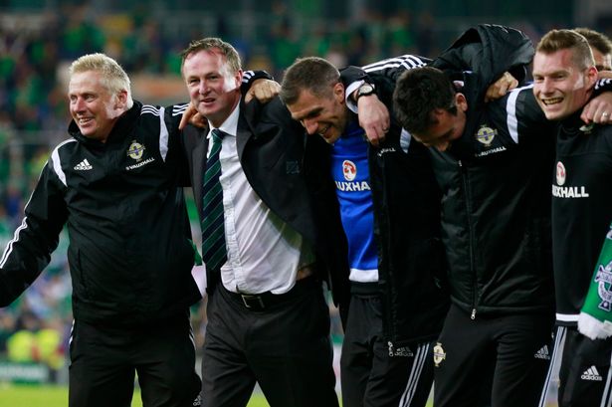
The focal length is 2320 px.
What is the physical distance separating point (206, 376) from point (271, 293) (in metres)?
0.72

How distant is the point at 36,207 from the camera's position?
1492 centimetres

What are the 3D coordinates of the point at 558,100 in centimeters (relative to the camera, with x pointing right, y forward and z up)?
(123, 1130, 50)

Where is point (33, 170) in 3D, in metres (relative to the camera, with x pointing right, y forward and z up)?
(-4.50, 38.31, 0.54)

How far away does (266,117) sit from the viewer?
45.4 ft

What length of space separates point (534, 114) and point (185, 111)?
128 inches

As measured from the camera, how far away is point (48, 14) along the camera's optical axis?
153 feet

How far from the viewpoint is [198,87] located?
1370 cm

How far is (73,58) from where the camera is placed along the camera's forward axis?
45375mm

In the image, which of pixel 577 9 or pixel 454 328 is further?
pixel 577 9

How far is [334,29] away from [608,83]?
36759 millimetres

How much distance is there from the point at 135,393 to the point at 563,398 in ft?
63.2

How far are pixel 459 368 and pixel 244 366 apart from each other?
1.80m

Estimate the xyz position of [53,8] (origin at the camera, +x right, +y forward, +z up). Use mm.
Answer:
(-5150, 47344, 3974)

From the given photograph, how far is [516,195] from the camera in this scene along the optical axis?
39.7ft

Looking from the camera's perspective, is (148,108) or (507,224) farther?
(148,108)

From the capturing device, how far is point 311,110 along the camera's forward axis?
510 inches

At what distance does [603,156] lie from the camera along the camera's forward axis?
434 inches

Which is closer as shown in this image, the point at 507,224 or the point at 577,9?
the point at 507,224

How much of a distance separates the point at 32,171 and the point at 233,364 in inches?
977

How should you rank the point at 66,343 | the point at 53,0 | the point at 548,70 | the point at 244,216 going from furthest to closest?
the point at 53,0
the point at 66,343
the point at 244,216
the point at 548,70

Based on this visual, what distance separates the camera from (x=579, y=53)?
1141 centimetres

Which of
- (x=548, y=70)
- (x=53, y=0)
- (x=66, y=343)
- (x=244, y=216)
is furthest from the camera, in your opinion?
(x=53, y=0)
